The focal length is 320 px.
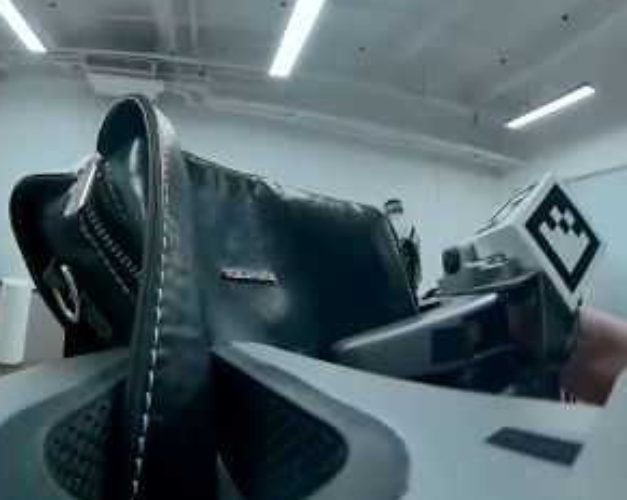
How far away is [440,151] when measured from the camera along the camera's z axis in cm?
494.4

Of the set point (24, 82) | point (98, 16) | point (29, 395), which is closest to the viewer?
point (29, 395)

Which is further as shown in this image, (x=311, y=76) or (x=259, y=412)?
(x=311, y=76)

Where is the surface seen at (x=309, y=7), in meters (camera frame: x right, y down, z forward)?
(0.094, -1.725, 2.032)

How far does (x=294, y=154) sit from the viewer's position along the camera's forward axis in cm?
431.9

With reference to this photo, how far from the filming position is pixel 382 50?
12.760ft

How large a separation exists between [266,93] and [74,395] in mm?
4450

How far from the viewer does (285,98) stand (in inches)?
160.41

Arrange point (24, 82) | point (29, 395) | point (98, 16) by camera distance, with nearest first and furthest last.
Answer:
point (29, 395), point (98, 16), point (24, 82)

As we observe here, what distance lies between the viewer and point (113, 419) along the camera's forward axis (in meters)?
0.079

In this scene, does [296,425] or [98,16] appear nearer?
[296,425]

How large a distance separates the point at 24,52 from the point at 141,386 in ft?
15.563

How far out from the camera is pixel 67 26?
249.8 cm

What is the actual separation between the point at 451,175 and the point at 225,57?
386.0 cm

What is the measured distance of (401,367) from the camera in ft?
0.610

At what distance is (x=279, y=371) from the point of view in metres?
0.097

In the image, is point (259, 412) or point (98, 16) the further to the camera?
point (98, 16)

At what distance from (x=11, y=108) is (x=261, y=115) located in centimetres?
366.7

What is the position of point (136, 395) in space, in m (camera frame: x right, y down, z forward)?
(-0.046, 0.044, 0.082)

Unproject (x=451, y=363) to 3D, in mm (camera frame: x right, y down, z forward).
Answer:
(75, 60, 184)

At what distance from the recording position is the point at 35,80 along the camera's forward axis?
3000mm

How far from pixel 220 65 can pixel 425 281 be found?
13.318 ft

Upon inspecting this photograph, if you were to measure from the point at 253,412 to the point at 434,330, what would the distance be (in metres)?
0.120
